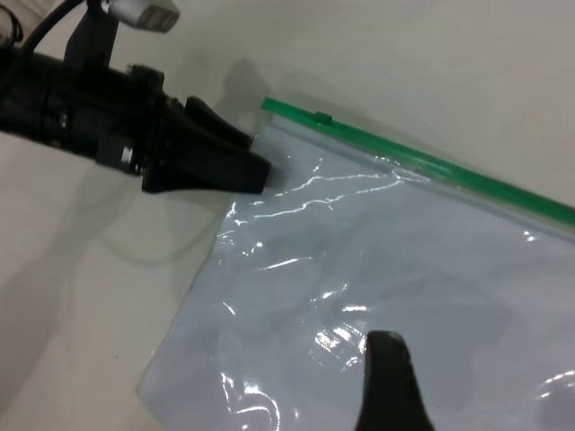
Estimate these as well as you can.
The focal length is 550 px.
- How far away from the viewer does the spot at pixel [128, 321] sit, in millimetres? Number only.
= 374
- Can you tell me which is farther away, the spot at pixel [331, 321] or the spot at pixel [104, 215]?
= spot at pixel [104, 215]
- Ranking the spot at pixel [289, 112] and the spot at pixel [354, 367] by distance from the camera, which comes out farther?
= spot at pixel [289, 112]
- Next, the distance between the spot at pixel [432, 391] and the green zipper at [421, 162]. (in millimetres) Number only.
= 117
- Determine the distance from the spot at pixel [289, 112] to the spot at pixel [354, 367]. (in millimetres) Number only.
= 163
